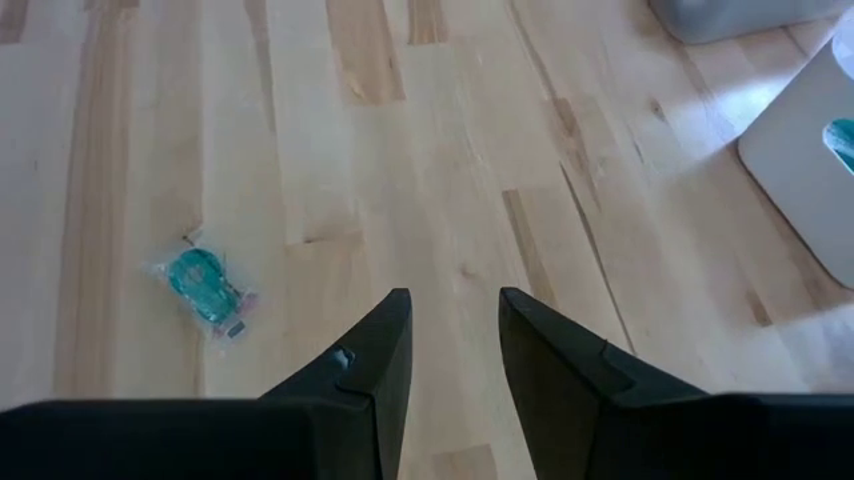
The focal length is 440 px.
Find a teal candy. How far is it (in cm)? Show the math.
Position in the image: (200, 284)
Opposite edges: (182, 253), (225, 319)
Span in pixels = sqrt((225 - 182)^2 + (319 - 253)^2) = 79 px
Actual span ≈ 4.2 cm
Distance = focal length * actual span / span in pixels = 440 * 4.2 / 79 = 23.4 cm
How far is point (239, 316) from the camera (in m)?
0.228
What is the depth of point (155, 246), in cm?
24.2
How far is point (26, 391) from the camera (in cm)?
20.9
